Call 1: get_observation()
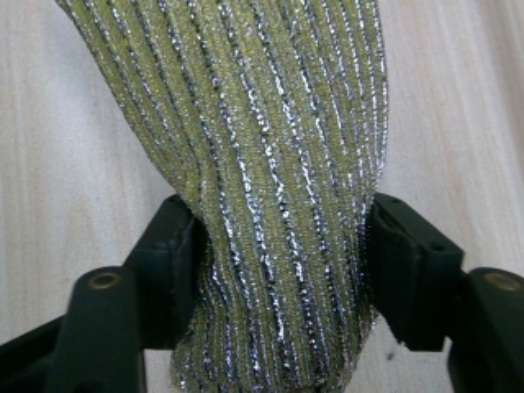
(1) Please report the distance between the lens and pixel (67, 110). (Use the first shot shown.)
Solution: That's 4.4 inches.
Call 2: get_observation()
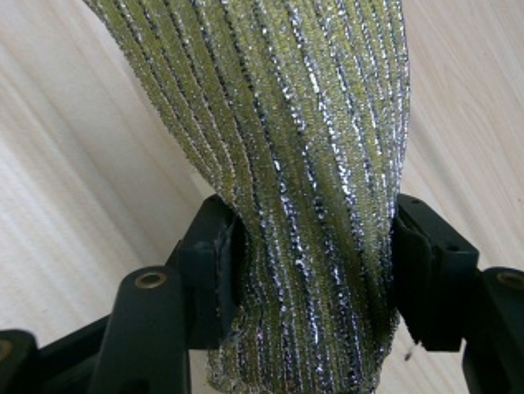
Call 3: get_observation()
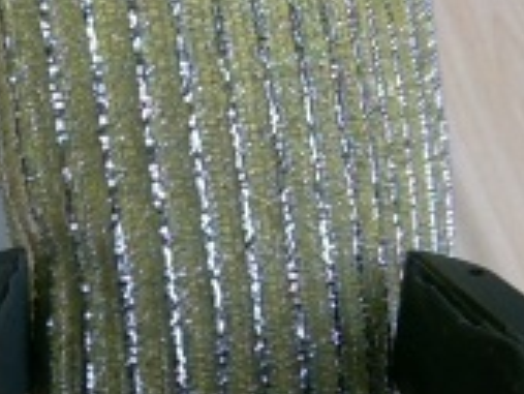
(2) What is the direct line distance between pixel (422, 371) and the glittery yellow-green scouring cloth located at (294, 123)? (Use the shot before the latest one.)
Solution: About 6.7 inches.
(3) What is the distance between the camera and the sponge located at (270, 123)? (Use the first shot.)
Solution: The sponge located at (270, 123) sits about 2.8 inches away.
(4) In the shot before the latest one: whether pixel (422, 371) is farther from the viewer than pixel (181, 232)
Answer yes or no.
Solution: yes
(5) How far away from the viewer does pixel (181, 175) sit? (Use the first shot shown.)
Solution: I'd estimate 3.0 inches.
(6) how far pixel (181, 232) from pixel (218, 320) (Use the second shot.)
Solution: Looks like 3.0 inches.
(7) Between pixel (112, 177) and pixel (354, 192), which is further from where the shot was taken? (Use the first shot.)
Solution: The more distant is pixel (112, 177).
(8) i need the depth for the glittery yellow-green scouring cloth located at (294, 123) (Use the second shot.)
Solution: About 2.7 inches from the camera.
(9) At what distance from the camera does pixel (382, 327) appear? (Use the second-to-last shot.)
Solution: That's 3.2 inches.
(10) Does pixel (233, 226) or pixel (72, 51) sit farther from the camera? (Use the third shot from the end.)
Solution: Pixel (72, 51) is more distant.
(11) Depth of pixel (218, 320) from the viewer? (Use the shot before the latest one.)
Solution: Depth: 3.0 inches.
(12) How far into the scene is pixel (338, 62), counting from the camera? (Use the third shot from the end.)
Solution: It's 2.9 inches away.
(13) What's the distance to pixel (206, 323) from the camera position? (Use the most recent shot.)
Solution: Close to 3.3 inches.
